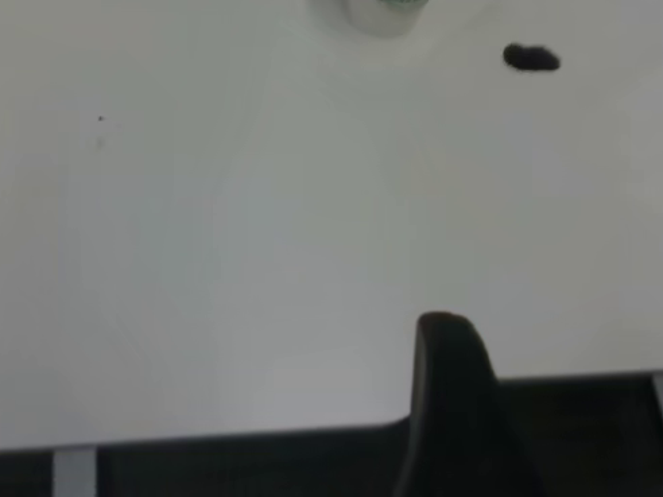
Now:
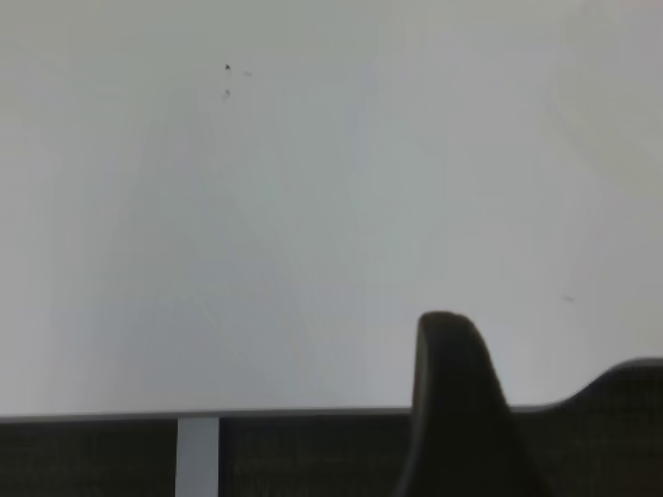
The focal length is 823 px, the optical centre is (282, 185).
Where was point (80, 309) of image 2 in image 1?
out of view
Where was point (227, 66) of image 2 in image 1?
[100, 118]
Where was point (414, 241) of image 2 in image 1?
[271, 286]
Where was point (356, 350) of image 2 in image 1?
[218, 388]
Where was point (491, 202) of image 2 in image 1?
[338, 249]
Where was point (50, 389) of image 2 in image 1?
out of view
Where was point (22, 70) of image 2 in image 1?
out of view
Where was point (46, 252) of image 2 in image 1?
out of view
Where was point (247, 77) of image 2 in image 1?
[118, 130]
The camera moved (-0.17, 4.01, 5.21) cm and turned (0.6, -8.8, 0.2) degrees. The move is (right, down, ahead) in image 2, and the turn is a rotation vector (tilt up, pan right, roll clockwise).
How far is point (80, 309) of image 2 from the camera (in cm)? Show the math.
Same point in image 1: out of view, so can't triangulate
Estimated depth ≈ 49.2 cm
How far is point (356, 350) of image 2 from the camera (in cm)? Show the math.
Same point in image 1: (218, 388)
Lens distortion: small
With the camera's turn undone = (218, 388) rotated by (-0.6, 8.8, -0.2) degrees = (345, 397)
Disparity in y = 397 - 350 = 47 px
Pixels from centre = 397 - 185 = 212 px
Depth = (focal length * move down - pixels from centre * move ahead) / disparity = (823 * 4.01 - 212 * 5.21) / 47 = (3300.23 - 1104.52) / 47 = 2195.71 / 47 = 46.7 cm
